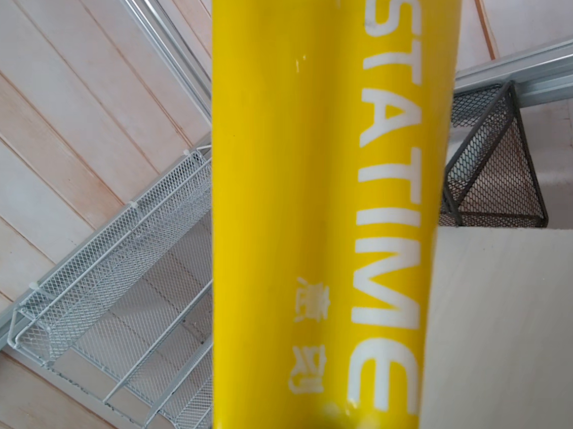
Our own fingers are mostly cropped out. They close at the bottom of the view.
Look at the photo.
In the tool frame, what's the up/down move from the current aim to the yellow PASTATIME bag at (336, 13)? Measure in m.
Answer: 0.093 m up
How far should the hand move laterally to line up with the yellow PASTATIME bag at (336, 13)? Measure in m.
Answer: 0.005 m to the right
